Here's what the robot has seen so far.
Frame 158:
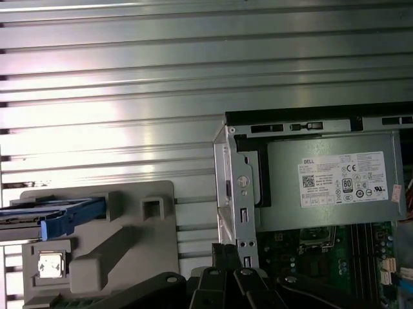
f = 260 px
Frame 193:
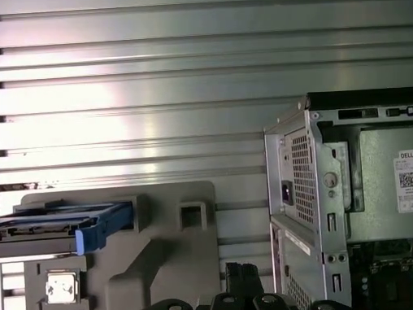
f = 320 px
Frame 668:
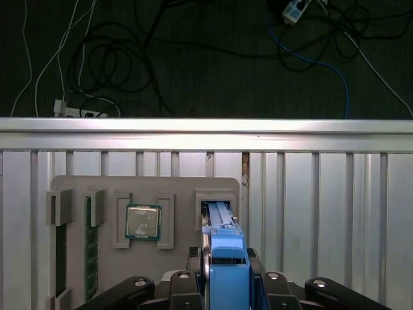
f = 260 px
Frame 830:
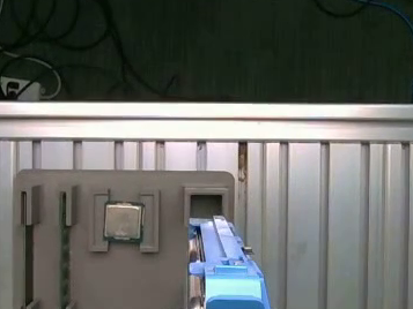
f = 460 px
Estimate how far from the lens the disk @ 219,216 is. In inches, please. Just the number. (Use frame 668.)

7.5

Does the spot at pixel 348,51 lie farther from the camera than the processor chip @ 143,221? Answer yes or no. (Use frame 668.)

yes

